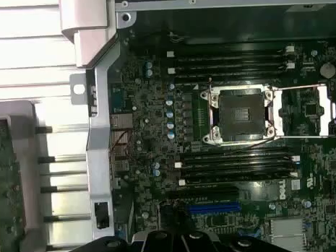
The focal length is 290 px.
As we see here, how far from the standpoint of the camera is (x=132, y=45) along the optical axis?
340 millimetres

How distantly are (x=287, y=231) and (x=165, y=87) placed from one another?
0.803 feet

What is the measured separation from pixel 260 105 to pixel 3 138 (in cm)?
30.9

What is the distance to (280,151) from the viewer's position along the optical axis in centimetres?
36.7

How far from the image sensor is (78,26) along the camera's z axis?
8.07 inches

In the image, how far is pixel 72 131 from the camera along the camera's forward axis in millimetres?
372

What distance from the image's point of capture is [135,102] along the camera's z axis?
357mm

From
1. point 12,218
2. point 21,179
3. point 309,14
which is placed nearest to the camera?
point 309,14

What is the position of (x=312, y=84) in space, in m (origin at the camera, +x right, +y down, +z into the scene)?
(0.185, -0.054, 0.368)

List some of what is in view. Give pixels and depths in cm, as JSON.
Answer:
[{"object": "gpu", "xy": [1, 192], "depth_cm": 30.2}, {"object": "empty processor socket", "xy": [243, 115], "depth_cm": 36.3}, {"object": "motherboard", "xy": [162, 132], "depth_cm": 36.0}]

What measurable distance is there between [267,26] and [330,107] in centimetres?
11.4

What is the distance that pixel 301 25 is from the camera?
0.305 meters

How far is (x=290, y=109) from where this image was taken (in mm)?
368

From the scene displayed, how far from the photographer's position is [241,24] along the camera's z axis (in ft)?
0.928

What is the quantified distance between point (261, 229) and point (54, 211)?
0.272m

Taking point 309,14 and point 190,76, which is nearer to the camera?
point 309,14

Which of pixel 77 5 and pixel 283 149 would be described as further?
pixel 283 149

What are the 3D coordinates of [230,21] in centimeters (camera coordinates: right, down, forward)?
(5.8, -9.7, 26.4)
